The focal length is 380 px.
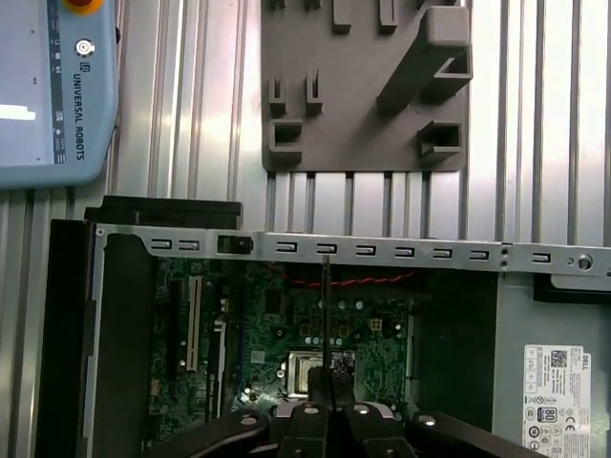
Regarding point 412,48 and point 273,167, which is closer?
point 412,48

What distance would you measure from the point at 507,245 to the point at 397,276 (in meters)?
0.065

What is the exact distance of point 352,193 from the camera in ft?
1.261

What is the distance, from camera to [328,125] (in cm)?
37.9

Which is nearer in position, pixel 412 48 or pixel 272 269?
pixel 412 48

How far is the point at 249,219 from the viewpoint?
37.7 centimetres

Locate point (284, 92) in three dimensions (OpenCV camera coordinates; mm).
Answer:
(-21, -138, 368)

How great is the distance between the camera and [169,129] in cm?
37.5

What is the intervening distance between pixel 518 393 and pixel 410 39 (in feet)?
1.106

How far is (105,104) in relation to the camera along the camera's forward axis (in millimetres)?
340

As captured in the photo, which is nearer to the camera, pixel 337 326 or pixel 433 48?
pixel 433 48

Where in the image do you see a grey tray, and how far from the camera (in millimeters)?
(363,86), 381 millimeters

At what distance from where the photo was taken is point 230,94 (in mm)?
379

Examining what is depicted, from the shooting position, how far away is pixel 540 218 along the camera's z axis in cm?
38.9

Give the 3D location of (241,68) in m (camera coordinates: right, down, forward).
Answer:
(-0.065, -0.167, 0.381)

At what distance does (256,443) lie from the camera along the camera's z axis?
0.102m

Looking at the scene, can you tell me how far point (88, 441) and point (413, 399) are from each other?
0.282m

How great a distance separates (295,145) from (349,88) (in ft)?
0.273

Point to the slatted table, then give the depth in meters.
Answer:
(192, 95), 0.377 meters
